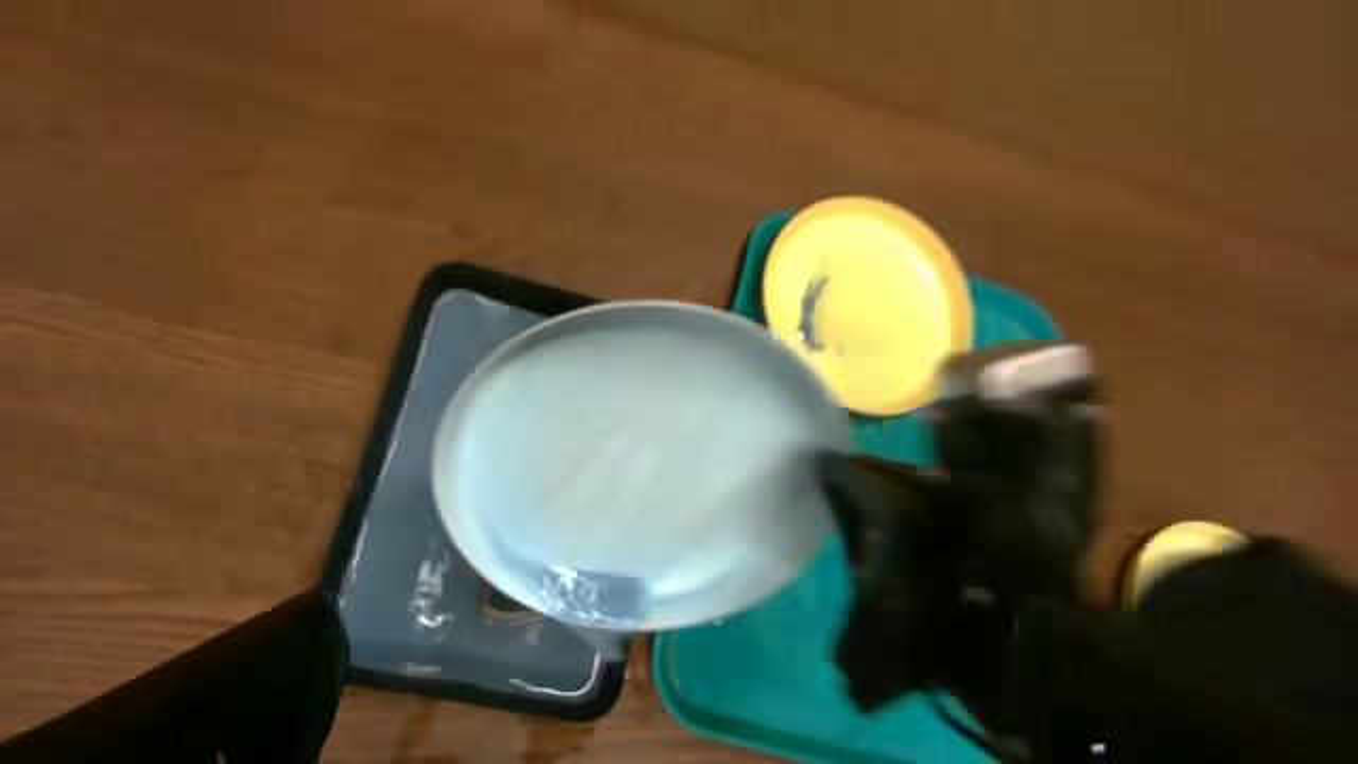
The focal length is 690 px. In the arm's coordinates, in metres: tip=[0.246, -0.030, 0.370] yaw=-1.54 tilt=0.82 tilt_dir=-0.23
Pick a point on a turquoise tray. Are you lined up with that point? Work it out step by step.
Turquoise tray: at (747, 675)
Spot straight below the gripper: (518, 620)
Error right in the image ~ 0.156 m
Error up in the image ~ -0.035 m
Image right, in the arm's axes = (cos(yaw), sin(yaw)) = (cos(-1.54), sin(-1.54)) = (0.031, -1.000)
Image up, in the arm's axes = (-sin(yaw), cos(yaw)) = (1.000, 0.031)
Move = error right * image right + error up * image up = 0.156 * (0.031, -1.000) + (-0.035) * (1.000, 0.031) = (-0.030, -0.157) m
Target = tip + move = (0.246, -0.030) + (-0.030, -0.157) = (0.216, -0.187) m
Distance to move = sqrt((-0.030)**2 + (-0.157)**2) = 0.160 m
Lined up (within 0.02 m)? 0.160 >= 0.02, so no
